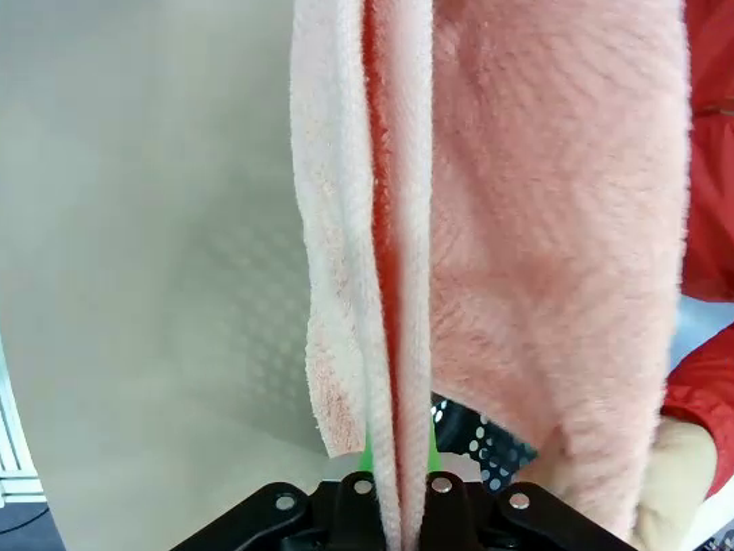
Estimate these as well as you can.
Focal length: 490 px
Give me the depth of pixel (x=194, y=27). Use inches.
I'd estimate 17.3 in.
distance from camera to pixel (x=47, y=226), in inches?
Its depth is about 16.7 in.
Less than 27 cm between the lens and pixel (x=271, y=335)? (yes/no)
No
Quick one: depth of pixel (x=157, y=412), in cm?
About 49.5 cm.
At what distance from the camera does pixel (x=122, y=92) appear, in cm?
Roughly 42.7 cm from the viewpoint.
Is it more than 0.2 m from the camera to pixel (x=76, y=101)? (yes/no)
Yes
